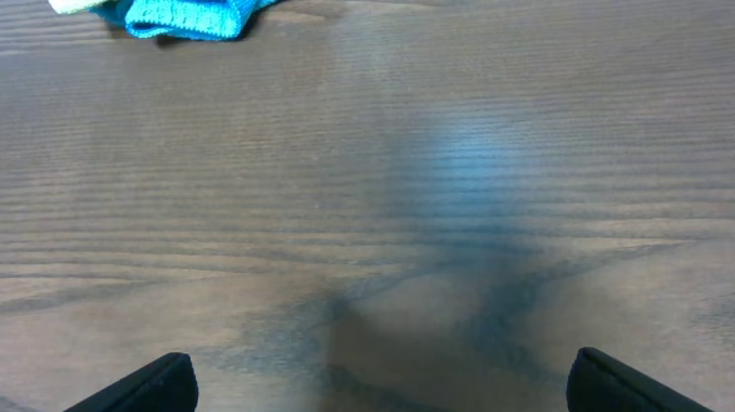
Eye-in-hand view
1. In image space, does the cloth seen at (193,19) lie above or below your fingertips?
above
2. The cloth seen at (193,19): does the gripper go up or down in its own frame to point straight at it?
up
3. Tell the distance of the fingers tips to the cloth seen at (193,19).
approx. 25.4 centimeters
